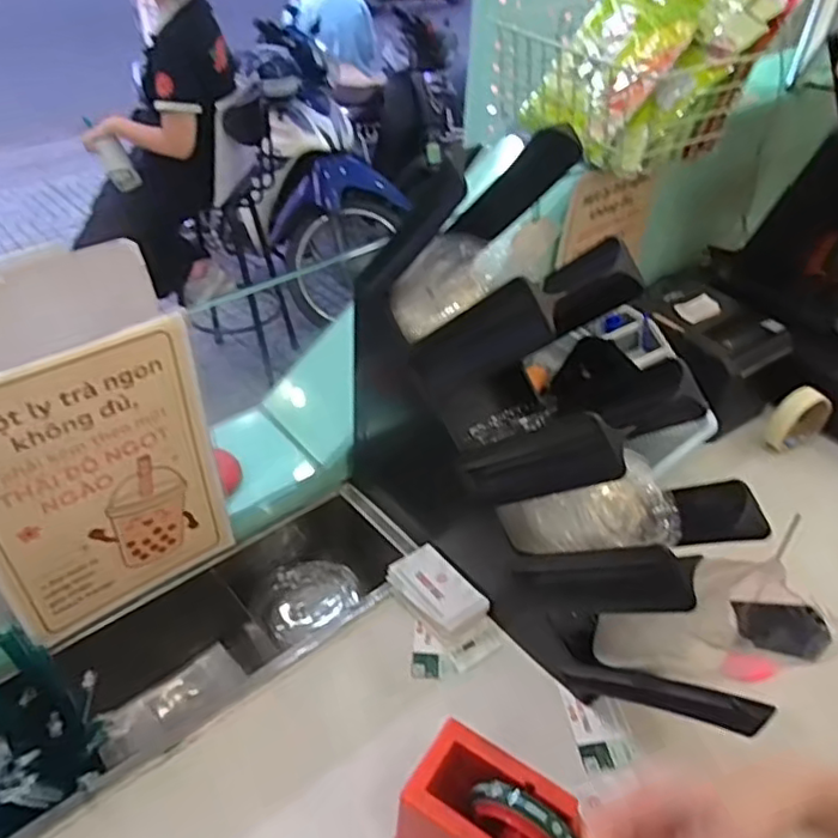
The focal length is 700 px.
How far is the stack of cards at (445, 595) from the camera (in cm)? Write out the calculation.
Edge pixels: (394, 562), (471, 636)
Actual size ~ 11.1 cm
Size in the image = sqrt((471 - 394)**2 + (636 - 562)**2) = 107 px
Distance from the camera = focal length * actual size / size in the image = 700 * 11.1 / 107 = 72.6 cm
